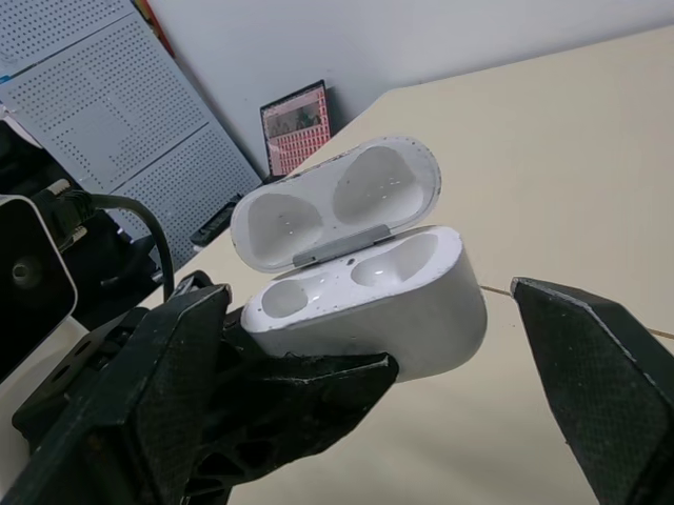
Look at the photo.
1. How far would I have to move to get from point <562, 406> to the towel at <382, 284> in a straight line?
No towel in this image
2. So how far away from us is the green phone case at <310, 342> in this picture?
Not found
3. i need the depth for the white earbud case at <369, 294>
85mm
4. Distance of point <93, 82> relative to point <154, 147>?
220mm
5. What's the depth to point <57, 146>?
1078mm
